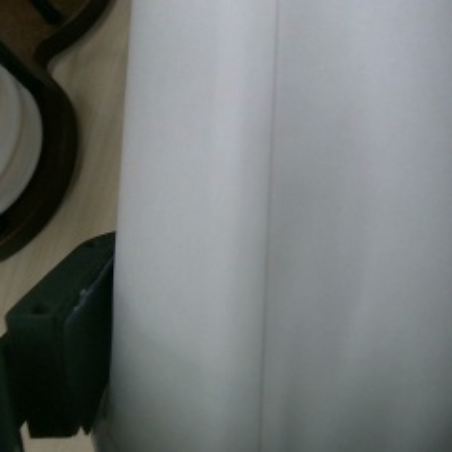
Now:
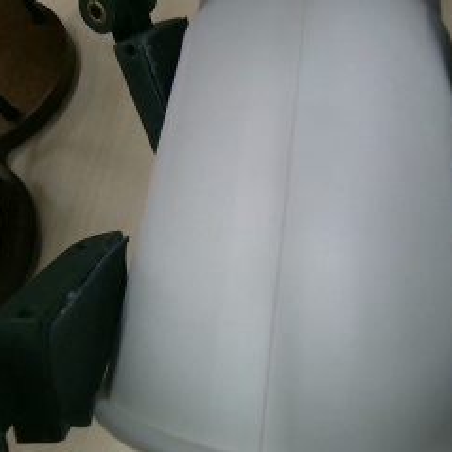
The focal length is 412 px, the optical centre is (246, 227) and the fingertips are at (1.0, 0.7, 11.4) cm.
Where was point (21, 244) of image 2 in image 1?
[65, 151]
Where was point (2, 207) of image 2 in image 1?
[46, 114]
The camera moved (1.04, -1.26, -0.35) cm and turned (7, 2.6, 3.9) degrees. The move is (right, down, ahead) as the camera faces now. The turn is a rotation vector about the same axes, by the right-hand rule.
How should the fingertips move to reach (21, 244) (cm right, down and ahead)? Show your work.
In image 1: (65, 151)
Lens distortion: small
Corrected for the turn = (65, 151) rotated by (-7, -2.6, -3.9) degrees = (42, 214)
Parallax in y = 214 - 244 = -30 px
Pixels from centre = 214 - 227 = -13 px
Depth = (focal length * move down - pixels from centre * move ahead) / parallax = (412 * (-1.26) - (-13) * (-0.35)) / (-30) = (-519.12 - 4.55) / (-30) = -523.67 / (-30) = 17.5 cm
Right of the camera = (x - centre x) * depth / focal length = (21 - 246) * 17.5 / 412 = -9.6 cm
Down from the camera = (y - centre y) * depth / focal length = (244 - 227) * 17.5 / 412 = 0.7 cm
Offset = (right, down, depth) - fingertips = (-9.6, 0.7, 17.5) - (1.0, 0.7, 11.4) = (-10.6, 0.0, 6.1) cm
Is that point where the fingertips would close? no
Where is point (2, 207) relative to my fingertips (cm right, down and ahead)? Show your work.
In image 1: (46, 114)
Lens distortion: small
Corrected for the turn = (46, 114) rotated by (-7, -2.6, -3.9) degrees = (22, 179)
Parallax in y = 179 - 207 = -28 px
Pixels from centre = 179 - 227 = -48 px
Depth = (focal length * move down - pixels from centre * move ahead) / parallax = (412 * (-1.26) - (-48) * (-0.35)) / (-28) = (-519.12 - 16.8) / (-28) = -535.92 / (-28) = 19.1 cm
Right of the camera = (x - centre x) * depth / focal length = (2 - 246) * 19.1 / 412 = -11.3 cm
Down from the camera = (y - centre y) * depth / focal length = (207 - 227) * 19.1 / 412 = -0.9 cm
Offset = (right, down, depth) - fingertips = (-11.3, -0.9, 19.1) - (1.0, 0.7, 11.4) = (-12.3, -1.6, 7.7) cm
Is that point where the fingertips would close? no
